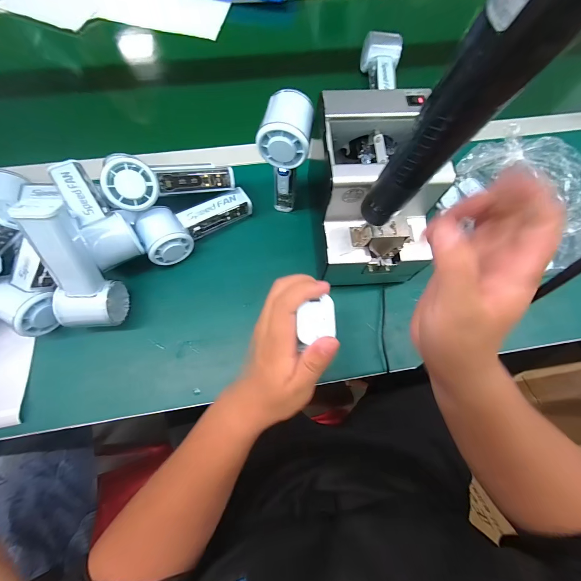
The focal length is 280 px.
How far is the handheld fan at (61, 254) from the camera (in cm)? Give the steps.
Edges: (44, 198), (101, 326)
Actual size ≈ 15.0 cm
Size in pixels = √((101 - 44)² + (326 - 198)²) = 140 px
Depth = focal length × actual size / size in pixels = 280 × 15.0 / 140 = 30.0 cm
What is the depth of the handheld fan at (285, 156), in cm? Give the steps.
Edges: (292, 89), (276, 210)
Actual size ≈ 15.6 cm
Size in pixels = √((292 - 276)² + (210 - 89)²) = 122 px
Depth = focal length × actual size / size in pixels = 280 × 15.6 / 122 = 35.8 cm
